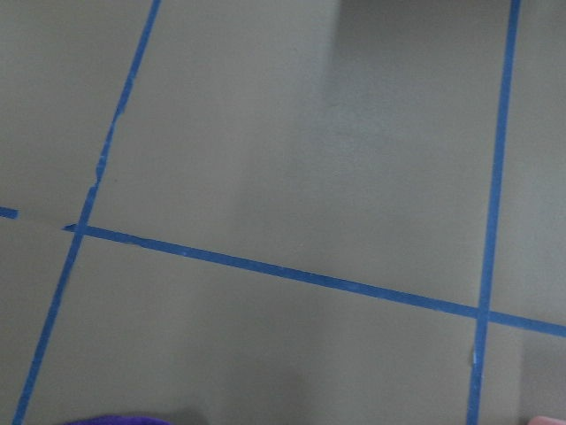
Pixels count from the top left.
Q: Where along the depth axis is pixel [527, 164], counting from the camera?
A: Somewhere near 40.9 centimeters.
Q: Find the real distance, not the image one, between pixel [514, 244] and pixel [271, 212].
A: Looks like 23.6 centimeters.
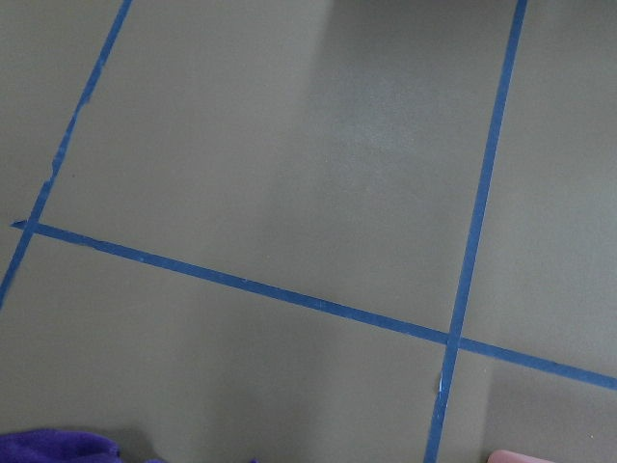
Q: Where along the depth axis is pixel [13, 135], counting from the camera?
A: Somewhere near 43.7 centimeters.
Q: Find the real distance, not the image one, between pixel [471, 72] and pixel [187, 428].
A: Looks like 42.5 centimeters.
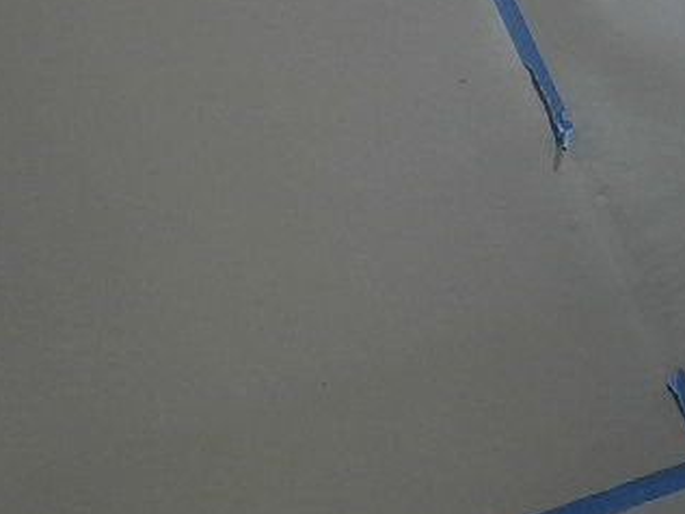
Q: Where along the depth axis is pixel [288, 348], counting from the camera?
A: Somewhere near 41.8 centimeters.
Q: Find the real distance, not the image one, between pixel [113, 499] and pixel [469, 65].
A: Looks like 25.0 centimeters.
